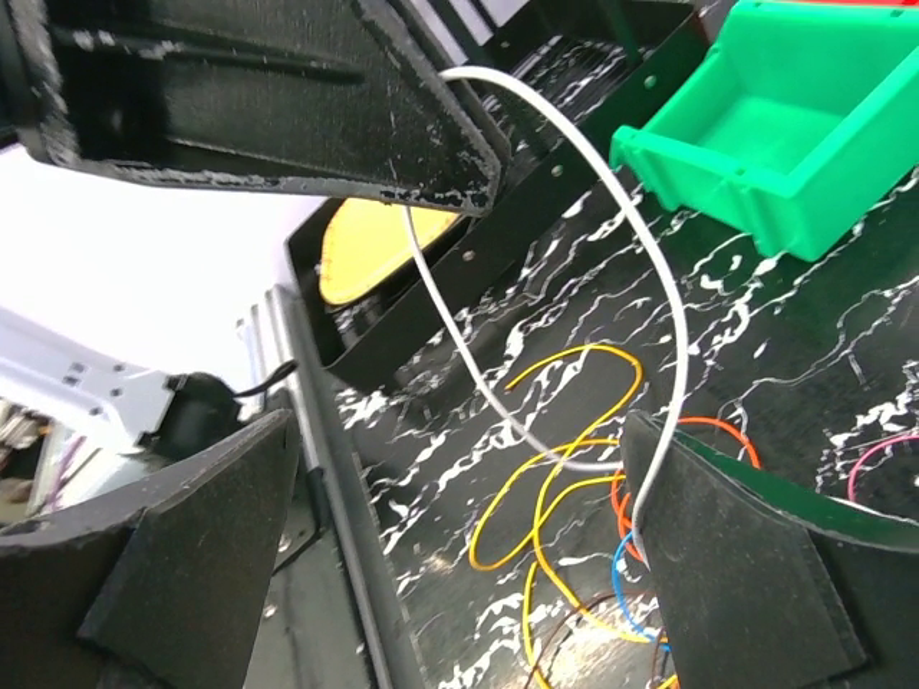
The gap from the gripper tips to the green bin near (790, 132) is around 375 mm.
